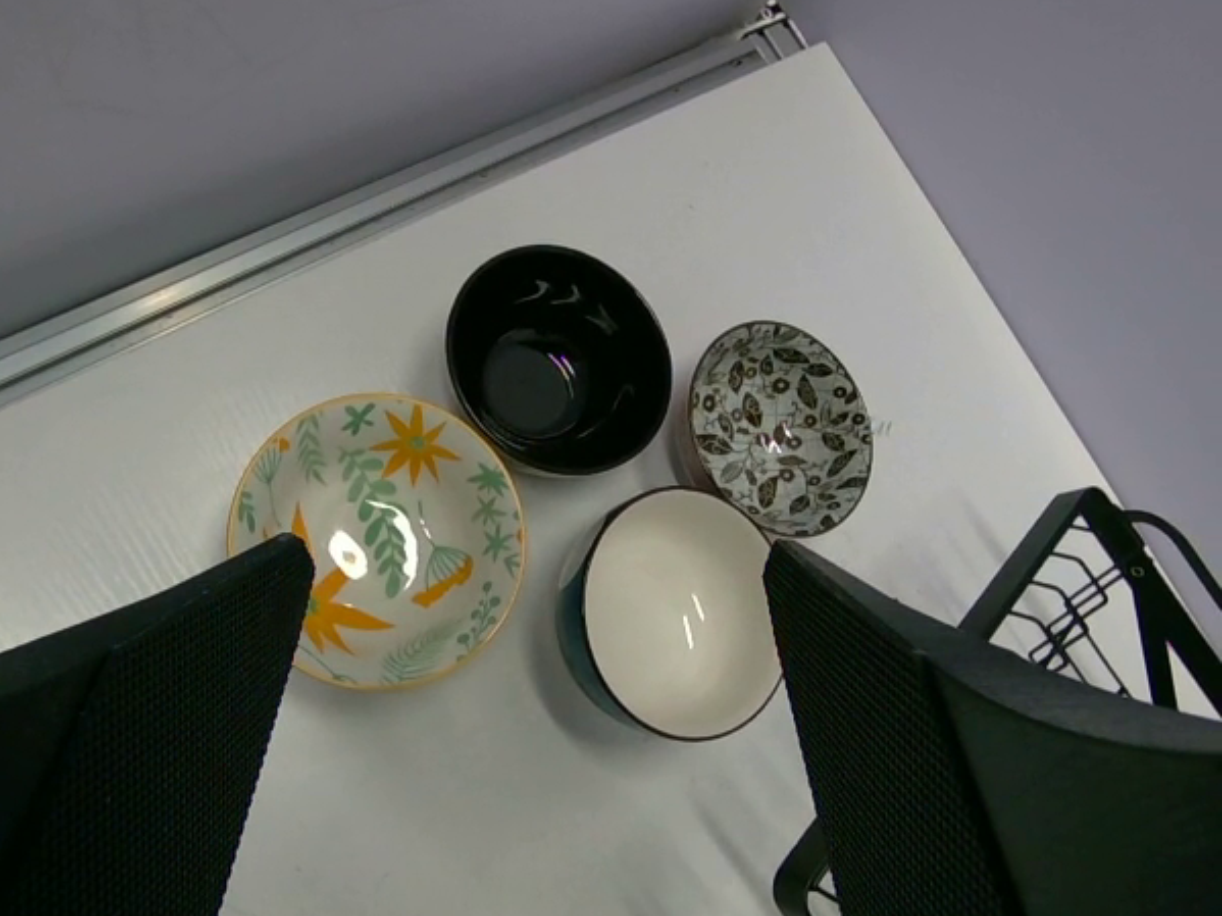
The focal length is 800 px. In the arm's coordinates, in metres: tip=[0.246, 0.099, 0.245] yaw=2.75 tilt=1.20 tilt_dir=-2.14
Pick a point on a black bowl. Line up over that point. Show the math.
Black bowl: pixel (557, 349)
Going straight down, the gripper lands at: (342, 628)
Gap right in the image ≈ 0.095 m
Gap up in the image ≈ 0.146 m
Image right, in the arm's axes = (cos(yaw), sin(yaw)) = (cos(2.75), sin(2.75)) = (-0.924, 0.382)
Image up, in the arm's axes = (-sin(yaw), cos(yaw)) = (-0.382, -0.924)
Move = gap right · image right + gap up · image up = 0.095 · (-0.924, 0.382) + 0.146 · (-0.382, -0.924) = (-0.144, -0.099) m
Goal = tip + move = (0.246, 0.099) + (-0.144, -0.099) = (0.102, 0.000) m
Length of the move = √((-0.144)² + (-0.099)²) = 0.175 m
Lined up to begin with (within 0.02 m)? 0.175 ≥ 0.02, so no
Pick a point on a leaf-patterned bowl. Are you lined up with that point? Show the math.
Leaf-patterned bowl: pixel (398, 498)
Going straight down, the gripper lands at: (342, 628)
Gap right in the image ≈ 0.021 m
Gap up in the image ≈ 0.060 m
Image right, in the arm's axes = (cos(yaw), sin(yaw)) = (cos(2.75), sin(2.75)) = (-0.924, 0.382)
Image up, in the arm's axes = (-sin(yaw), cos(yaw)) = (-0.382, -0.924)
Move = gap right · image right + gap up · image up = 0.021 · (-0.924, 0.382) + 0.060 · (-0.382, -0.924) = (-0.042, -0.047) m
Goal = tip + move = (0.246, 0.099) + (-0.042, -0.047) = (0.204, 0.052) m
Length of the move = √((-0.042)² + (-0.047)²) = 0.063 m
Lined up (within 0.02 m)? 0.063 ≥ 0.02, so no
